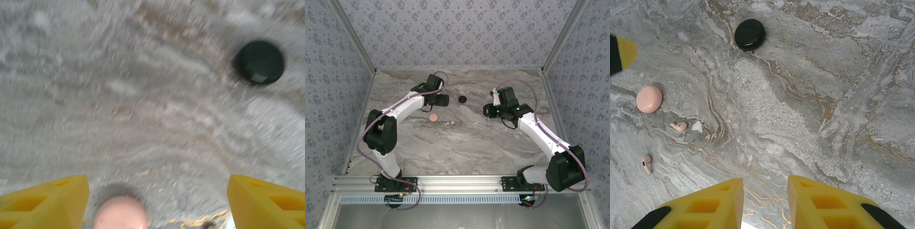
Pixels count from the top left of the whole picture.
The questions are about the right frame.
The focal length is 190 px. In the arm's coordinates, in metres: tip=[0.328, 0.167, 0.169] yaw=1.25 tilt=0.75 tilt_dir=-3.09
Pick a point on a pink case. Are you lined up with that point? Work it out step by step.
Pink case: pixel (649, 98)
Spot straight below the gripper: (804, 170)
Error right in the image ≈ -0.254 m
Error up in the image ≈ 0.121 m
Image right, in the arm's axes = (cos(yaw), sin(yaw)) = (cos(1.25), sin(1.25)) = (0.315, 0.949)
Image up, in the arm's axes = (-sin(yaw), cos(yaw)) = (-0.949, 0.315)
Move = error right × image right + error up × image up = -0.254 × (0.315, 0.949) + 0.121 × (-0.949, 0.315) = (-0.195, -0.203) m
Goal = tip + move = (0.328, 0.167) + (-0.195, -0.203) = (0.133, -0.036) m
Length of the move = √((-0.195)² + (-0.203)²) = 0.281 m
Lined up (within 0.02 m)? 0.281 ≥ 0.02, so no
